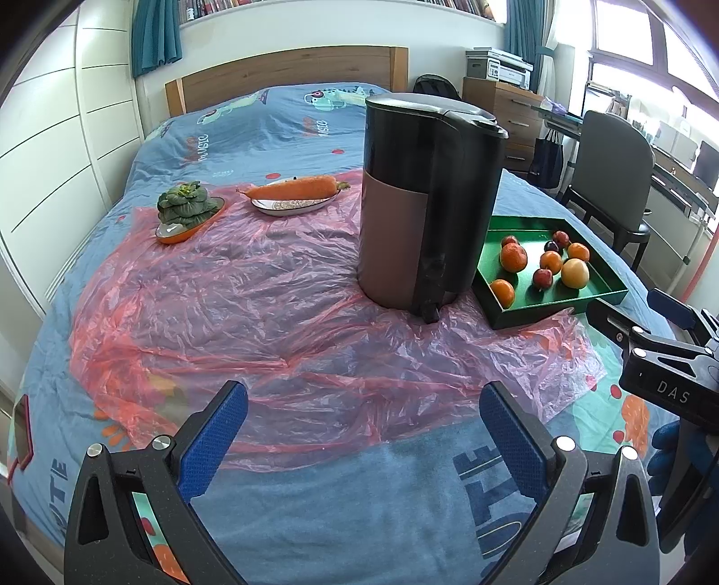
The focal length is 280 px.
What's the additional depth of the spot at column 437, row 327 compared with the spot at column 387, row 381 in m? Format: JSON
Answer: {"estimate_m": 0.043}
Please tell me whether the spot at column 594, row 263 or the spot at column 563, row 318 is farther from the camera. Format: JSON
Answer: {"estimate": "spot at column 594, row 263"}
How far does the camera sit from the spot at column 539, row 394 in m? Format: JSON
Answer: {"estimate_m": 0.229}
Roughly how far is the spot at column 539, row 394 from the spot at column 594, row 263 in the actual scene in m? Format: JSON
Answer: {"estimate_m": 0.340}
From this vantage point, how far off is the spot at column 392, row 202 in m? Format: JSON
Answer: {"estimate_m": 0.247}
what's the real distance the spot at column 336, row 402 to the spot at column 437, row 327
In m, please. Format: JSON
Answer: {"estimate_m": 0.136}
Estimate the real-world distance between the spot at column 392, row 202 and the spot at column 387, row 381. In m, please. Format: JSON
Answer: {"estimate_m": 0.169}
